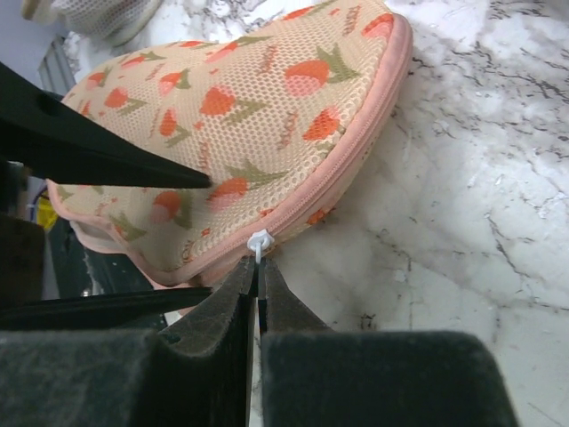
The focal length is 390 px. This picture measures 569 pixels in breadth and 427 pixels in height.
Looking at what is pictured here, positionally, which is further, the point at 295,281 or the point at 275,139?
the point at 295,281

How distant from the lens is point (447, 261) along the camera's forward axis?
16.9 cm

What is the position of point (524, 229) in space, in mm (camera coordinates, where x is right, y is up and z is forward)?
(95, -6, 155)

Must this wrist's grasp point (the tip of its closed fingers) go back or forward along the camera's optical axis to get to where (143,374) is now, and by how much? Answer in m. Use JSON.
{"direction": "back", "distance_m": 0.115}

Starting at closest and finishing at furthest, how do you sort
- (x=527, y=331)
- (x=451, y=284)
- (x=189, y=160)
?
(x=527, y=331) → (x=451, y=284) → (x=189, y=160)

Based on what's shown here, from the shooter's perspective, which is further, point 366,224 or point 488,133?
point 366,224

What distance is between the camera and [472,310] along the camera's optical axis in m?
0.159

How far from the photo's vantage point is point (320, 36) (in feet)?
0.612

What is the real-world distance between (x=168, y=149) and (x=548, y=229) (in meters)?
0.172

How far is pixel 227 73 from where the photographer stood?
0.203m

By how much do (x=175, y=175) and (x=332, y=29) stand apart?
0.102 m

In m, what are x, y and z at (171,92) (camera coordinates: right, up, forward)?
(-0.064, 0.068, 0.215)

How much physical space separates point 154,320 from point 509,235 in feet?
0.788

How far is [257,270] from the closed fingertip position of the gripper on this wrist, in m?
0.021

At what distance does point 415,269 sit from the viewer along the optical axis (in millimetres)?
177

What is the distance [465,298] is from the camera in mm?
162

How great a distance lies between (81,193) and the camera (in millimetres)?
213

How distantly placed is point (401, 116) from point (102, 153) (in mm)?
143

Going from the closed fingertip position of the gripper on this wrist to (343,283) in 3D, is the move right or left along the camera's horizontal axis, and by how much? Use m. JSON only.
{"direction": "right", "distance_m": 0.041}

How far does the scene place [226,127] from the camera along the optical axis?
0.617ft

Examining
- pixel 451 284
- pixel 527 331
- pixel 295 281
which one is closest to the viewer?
pixel 527 331

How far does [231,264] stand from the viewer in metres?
0.162

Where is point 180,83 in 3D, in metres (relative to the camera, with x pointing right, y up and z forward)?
(-0.059, 0.074, 0.217)

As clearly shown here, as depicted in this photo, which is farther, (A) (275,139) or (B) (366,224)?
(B) (366,224)

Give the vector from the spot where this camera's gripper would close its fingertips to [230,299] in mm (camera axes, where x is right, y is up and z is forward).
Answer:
(-3, -3, -50)

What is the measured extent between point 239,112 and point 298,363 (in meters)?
0.169

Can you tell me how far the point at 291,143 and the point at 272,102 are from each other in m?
0.028
